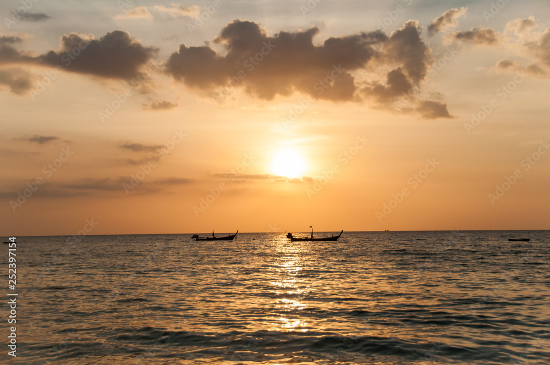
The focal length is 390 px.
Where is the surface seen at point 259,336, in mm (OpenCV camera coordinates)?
(-747, 7329, 18547)

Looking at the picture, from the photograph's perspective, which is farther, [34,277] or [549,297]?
[34,277]

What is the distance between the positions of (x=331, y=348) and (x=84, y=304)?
61.4 ft

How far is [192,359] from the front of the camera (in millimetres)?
15617

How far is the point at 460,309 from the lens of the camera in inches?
946

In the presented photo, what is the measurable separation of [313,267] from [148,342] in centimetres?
3793

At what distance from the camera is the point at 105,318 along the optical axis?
22.7 m

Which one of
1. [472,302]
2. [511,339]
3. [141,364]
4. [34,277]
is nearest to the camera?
[141,364]

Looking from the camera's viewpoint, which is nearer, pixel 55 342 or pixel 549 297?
pixel 55 342

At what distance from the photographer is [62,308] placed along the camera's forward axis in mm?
25391

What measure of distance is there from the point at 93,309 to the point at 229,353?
13633mm

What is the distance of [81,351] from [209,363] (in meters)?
5.98

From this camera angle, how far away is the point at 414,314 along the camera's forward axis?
2297 centimetres

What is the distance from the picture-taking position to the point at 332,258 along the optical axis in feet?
236

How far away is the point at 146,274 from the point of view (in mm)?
46125

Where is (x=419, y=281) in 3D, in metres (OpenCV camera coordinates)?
(13.57, 9.33, 36.56)

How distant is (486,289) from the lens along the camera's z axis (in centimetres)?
3109

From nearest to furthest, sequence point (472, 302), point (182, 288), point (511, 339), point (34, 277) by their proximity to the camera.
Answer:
point (511, 339) → point (472, 302) → point (182, 288) → point (34, 277)

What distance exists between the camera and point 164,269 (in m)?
52.5

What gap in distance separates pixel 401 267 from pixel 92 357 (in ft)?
137

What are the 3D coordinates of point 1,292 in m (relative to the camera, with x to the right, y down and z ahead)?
(-22.35, 8.98, 31.84)

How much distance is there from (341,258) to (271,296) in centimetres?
4330
